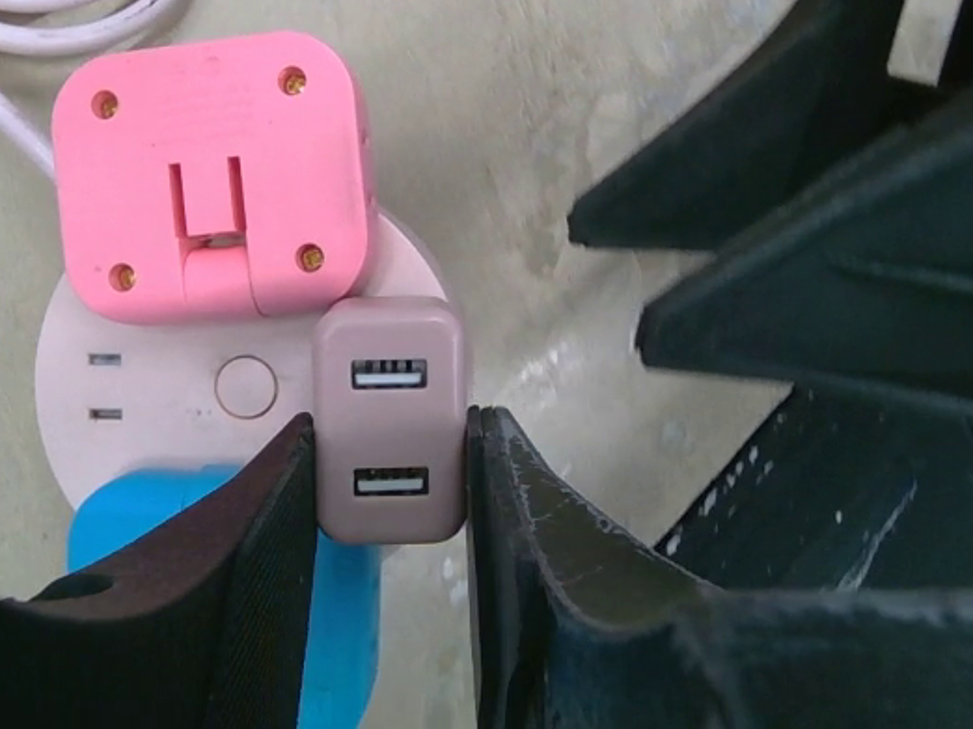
- Treating the picture as a map oriented with north at the top, which is further south: the pink square adapter near (209,131) or the plug near (390,360)?
- The plug
- If the pink square adapter near (209,131) drifted to the right in the image, would it gain clearance from the plug near (390,360)?
- No
- The pink square adapter near (209,131) should sit in the middle of the final image. Trimming is not allowed, only adding canvas: which side, left or right?
- Left
